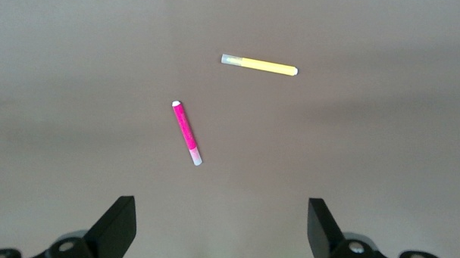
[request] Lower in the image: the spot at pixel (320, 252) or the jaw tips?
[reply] the spot at pixel (320, 252)
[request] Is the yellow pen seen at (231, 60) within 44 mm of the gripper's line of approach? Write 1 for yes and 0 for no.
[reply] 0
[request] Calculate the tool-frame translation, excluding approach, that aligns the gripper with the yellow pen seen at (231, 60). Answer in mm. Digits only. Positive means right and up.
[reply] -8, 86
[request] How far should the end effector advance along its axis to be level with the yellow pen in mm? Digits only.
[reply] 354
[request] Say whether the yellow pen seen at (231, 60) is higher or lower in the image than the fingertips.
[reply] higher
